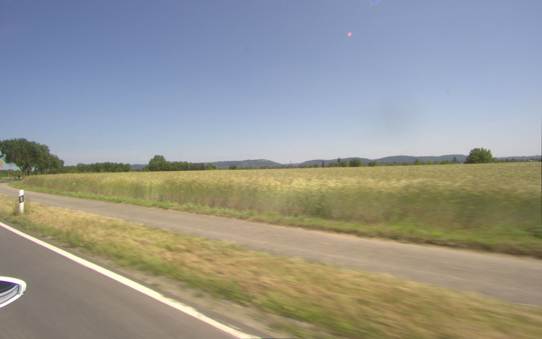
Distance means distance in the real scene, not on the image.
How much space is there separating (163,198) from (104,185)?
319 inches

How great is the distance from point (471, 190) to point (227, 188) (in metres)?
9.39

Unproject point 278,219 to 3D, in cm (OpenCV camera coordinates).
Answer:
(23, 138, 886)

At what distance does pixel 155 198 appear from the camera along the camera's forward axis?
1665 cm

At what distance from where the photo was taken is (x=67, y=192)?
21323 mm

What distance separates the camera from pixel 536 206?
711 centimetres

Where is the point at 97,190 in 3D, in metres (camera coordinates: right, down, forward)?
(-13.37, 1.20, 21.34)

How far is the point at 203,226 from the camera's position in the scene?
8222 millimetres

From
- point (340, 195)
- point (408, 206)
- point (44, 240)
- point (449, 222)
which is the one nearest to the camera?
point (44, 240)

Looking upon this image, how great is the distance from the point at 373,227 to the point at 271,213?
3567mm

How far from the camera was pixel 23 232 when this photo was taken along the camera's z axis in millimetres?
7325

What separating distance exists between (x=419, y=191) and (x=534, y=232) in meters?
2.64

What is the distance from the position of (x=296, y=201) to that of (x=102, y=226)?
6455 millimetres

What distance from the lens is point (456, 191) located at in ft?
26.4

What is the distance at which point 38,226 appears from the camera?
312 inches

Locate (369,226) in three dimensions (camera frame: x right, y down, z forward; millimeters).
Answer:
(2774, 1400, 7819)

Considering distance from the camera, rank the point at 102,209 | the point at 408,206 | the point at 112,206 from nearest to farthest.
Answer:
1. the point at 408,206
2. the point at 102,209
3. the point at 112,206

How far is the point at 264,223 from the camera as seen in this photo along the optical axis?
8836mm

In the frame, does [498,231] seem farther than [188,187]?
No

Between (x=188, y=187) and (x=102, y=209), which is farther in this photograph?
(x=188, y=187)

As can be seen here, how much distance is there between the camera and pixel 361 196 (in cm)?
930

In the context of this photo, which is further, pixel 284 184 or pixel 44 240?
pixel 284 184

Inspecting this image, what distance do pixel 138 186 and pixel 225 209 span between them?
9.85 metres
